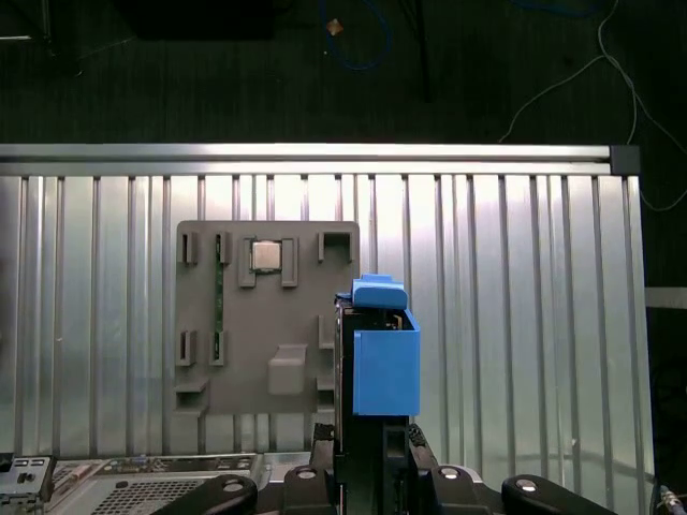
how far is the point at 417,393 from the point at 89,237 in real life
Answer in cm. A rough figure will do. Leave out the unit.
48
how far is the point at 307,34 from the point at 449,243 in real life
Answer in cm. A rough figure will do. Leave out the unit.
111
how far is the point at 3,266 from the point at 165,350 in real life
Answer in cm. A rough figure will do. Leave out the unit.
20
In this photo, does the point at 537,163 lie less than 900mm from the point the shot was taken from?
yep
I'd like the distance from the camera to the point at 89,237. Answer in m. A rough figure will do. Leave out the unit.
0.48
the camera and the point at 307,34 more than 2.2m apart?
nope
